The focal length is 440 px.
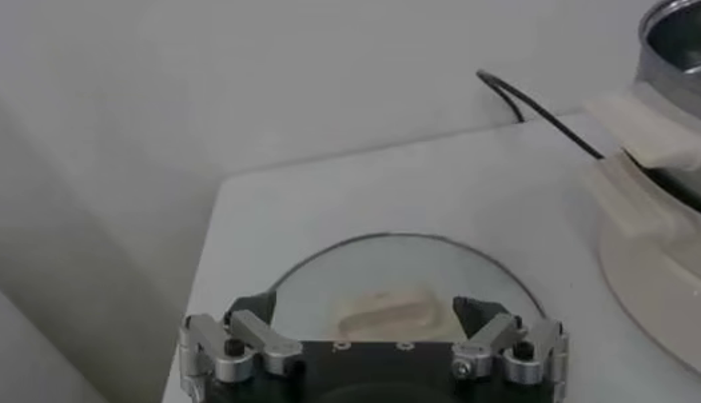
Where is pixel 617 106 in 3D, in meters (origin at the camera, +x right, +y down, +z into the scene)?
(0.175, -0.062, 0.288)

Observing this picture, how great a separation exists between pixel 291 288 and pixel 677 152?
340mm

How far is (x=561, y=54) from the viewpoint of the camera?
57.8cm

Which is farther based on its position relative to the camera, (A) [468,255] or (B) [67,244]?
(B) [67,244]

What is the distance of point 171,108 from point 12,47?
18.8cm

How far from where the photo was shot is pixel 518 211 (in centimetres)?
49.1

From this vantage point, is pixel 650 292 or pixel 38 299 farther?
pixel 38 299

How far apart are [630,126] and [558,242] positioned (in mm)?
201

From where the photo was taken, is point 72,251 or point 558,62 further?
point 72,251

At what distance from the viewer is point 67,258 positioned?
704 millimetres

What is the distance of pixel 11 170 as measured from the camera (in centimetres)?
60.1

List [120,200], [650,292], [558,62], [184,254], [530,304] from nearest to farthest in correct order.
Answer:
[650,292] → [530,304] → [558,62] → [120,200] → [184,254]

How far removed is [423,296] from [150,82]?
0.437 meters

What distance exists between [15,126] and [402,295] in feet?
1.830

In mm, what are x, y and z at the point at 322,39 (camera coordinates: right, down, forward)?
(-35, -200, 538)

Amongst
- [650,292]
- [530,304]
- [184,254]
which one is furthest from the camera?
[184,254]

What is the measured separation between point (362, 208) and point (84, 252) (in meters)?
0.480

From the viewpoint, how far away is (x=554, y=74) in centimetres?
59.4

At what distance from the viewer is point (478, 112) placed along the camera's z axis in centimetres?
61.6

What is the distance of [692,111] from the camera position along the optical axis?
0.258 metres

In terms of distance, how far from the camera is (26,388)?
576mm

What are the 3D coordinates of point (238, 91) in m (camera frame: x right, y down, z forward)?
(-0.146, -0.143, 0.568)

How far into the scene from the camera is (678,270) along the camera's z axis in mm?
308
